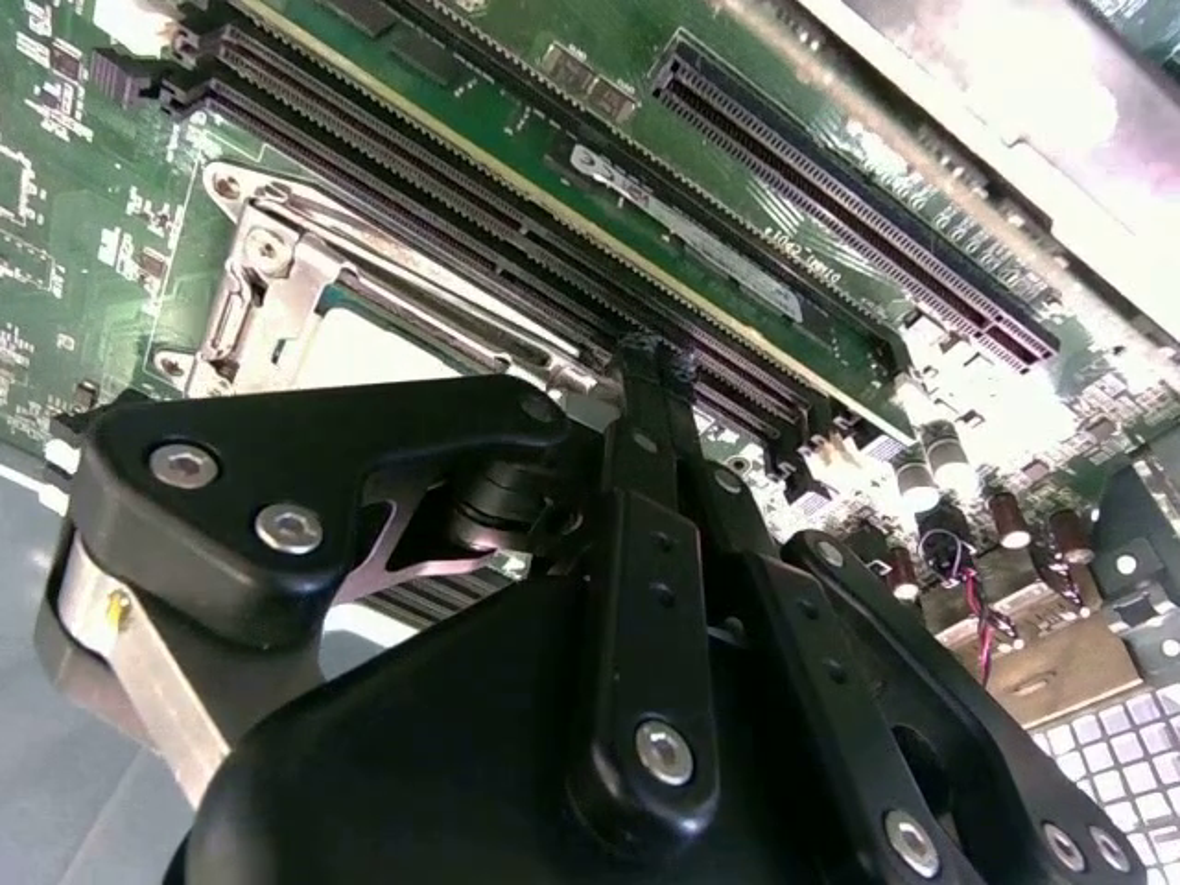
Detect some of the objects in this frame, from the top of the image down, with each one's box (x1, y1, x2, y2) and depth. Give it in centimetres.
green computer motherboard: [0, 0, 1176, 513], 13.1 cm
green RAM module: [236, 0, 911, 439], 13.4 cm
black cylindrical capacitor: [922, 422, 977, 498], 15.7 cm
black cylindrical capacitor: [896, 448, 940, 514], 16.2 cm
black cylindrical capacitor: [986, 492, 1031, 549], 16.3 cm
black cylindrical capacitor: [1049, 509, 1095, 566], 16.8 cm
black cylindrical capacitor: [887, 546, 920, 601], 17.9 cm

